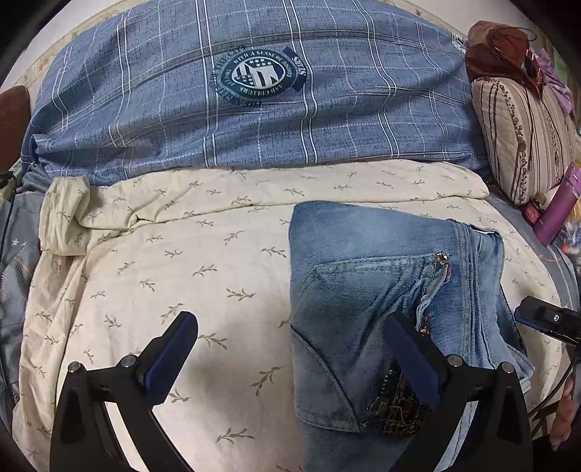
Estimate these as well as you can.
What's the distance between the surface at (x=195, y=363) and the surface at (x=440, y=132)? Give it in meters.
roughly 0.567 meters
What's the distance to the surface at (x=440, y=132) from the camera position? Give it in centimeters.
35.2 centimeters, roughly.
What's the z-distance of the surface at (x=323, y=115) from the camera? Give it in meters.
It's roughly 0.316 meters from the lens.
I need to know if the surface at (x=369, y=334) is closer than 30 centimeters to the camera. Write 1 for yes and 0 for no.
1
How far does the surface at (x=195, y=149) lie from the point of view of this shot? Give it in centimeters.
About 29.8 centimeters from the camera.
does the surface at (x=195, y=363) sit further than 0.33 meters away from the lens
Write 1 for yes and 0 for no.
0
